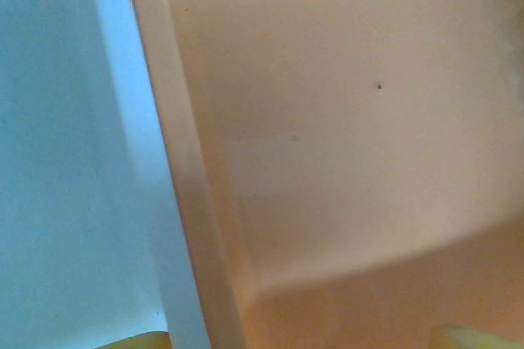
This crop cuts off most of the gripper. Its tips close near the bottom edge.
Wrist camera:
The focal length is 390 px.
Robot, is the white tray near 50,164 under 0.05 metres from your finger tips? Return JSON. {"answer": false}
